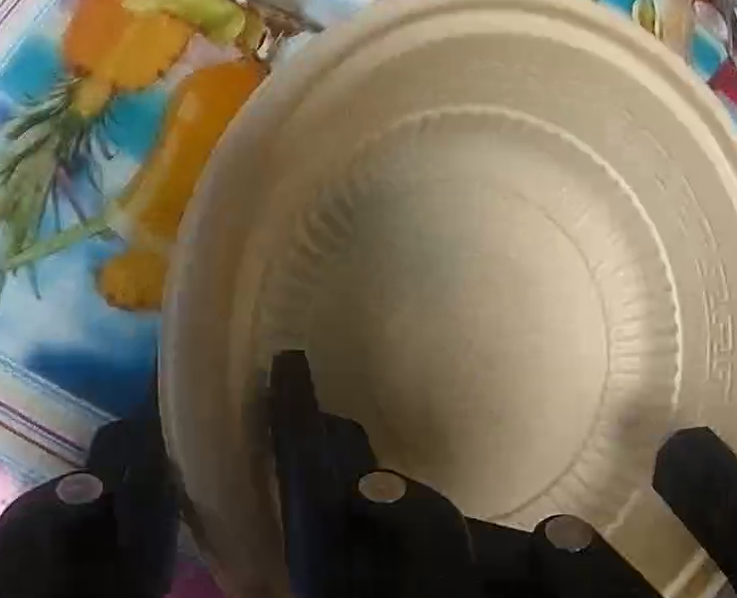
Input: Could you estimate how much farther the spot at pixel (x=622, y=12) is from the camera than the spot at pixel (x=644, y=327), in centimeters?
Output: 5.1
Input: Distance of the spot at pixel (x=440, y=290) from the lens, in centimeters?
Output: 14.9
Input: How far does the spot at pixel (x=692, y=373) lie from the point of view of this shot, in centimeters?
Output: 14.8
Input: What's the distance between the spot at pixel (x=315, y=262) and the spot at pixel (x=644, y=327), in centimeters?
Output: 9.4
